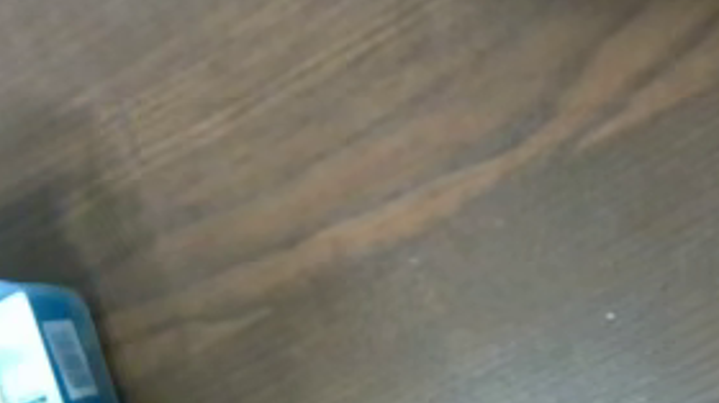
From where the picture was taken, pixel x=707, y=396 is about 288 mm away.
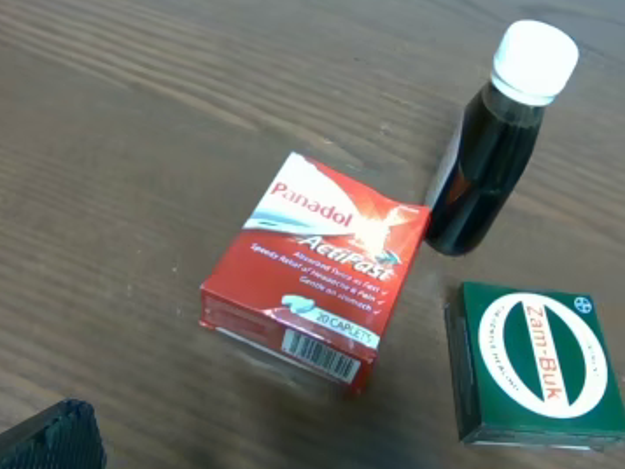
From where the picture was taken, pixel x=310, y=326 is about 214 mm away.
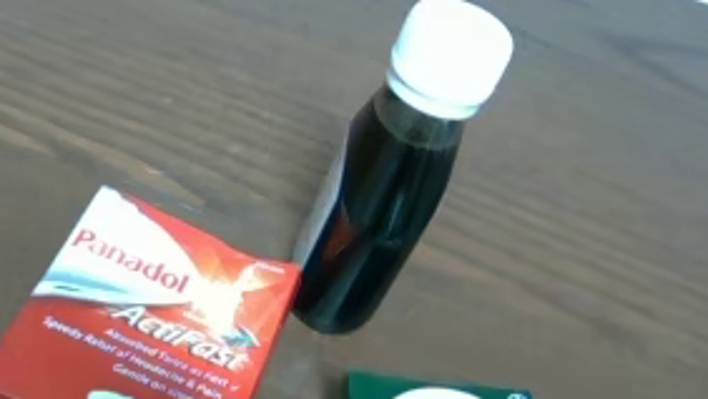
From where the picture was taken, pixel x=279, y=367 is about 271 mm away.
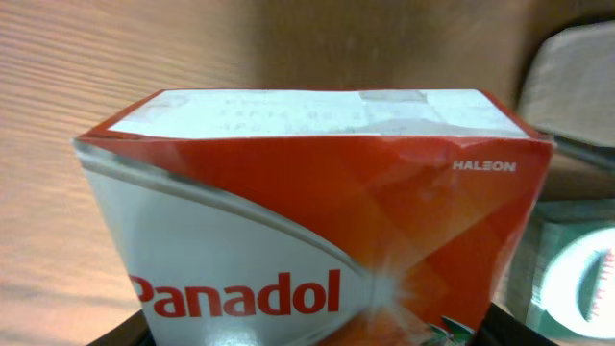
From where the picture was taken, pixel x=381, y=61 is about 141 mm away.
